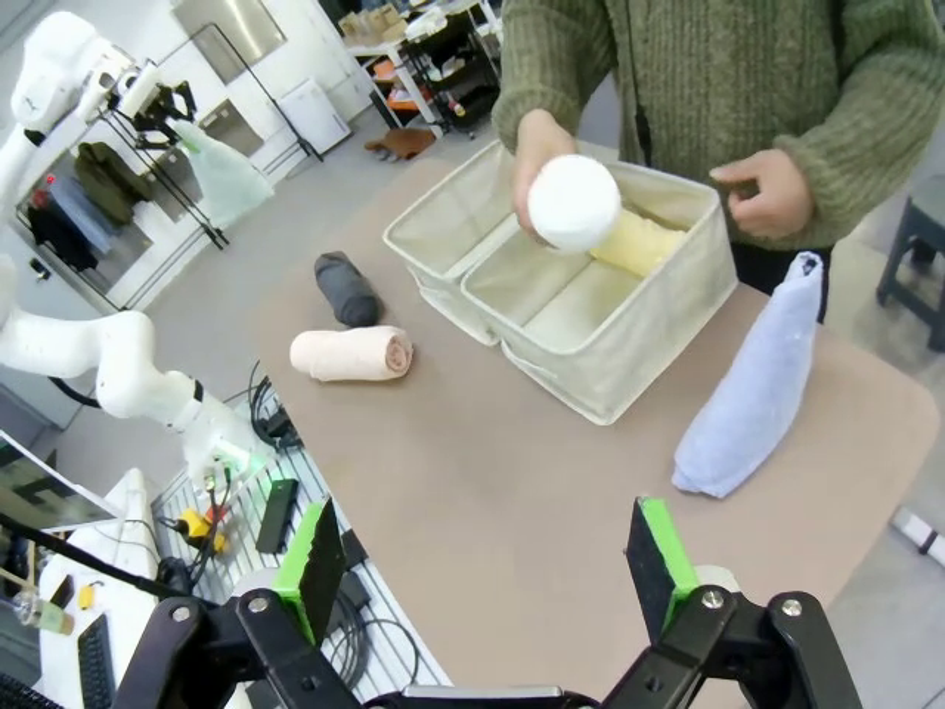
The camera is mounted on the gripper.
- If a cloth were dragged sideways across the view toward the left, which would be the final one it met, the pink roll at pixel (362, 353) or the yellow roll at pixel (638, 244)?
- The pink roll.
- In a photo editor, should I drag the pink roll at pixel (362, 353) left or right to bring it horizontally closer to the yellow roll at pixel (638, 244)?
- Right.
